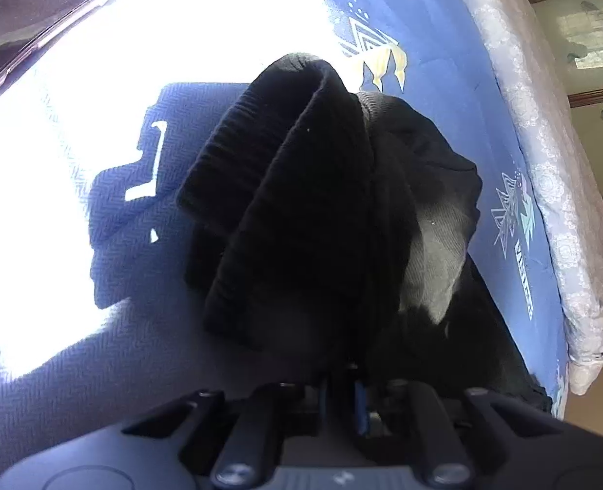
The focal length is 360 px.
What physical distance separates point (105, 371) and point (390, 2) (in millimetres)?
418

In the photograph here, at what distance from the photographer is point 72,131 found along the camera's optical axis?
119mm

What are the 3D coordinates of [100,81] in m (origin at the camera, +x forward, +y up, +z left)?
(0.128, 0.072, 0.088)

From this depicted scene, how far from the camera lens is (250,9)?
19.3 cm

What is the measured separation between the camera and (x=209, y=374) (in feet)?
0.48

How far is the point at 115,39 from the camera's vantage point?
0.13 m

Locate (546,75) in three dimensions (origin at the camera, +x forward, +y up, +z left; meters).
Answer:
(0.864, 0.563, -0.744)

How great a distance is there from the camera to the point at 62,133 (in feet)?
0.38

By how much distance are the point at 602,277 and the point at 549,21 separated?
147.2cm

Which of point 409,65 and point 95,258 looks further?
point 409,65

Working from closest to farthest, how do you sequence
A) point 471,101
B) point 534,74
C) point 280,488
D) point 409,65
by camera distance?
1. point 280,488
2. point 409,65
3. point 471,101
4. point 534,74

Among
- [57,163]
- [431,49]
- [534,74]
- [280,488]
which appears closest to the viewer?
[280,488]

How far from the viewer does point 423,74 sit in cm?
35.1

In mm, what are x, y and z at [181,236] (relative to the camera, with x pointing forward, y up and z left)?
(149, 4, 51)

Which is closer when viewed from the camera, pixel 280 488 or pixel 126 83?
pixel 280 488

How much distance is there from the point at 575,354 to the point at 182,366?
46.70 inches

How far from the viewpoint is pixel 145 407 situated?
122 mm

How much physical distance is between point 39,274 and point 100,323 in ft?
0.10

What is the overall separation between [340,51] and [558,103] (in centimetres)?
107.8

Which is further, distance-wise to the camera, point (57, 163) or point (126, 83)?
point (126, 83)

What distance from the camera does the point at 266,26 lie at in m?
0.20

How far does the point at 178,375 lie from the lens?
13.6 centimetres

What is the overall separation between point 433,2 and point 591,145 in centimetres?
186.8
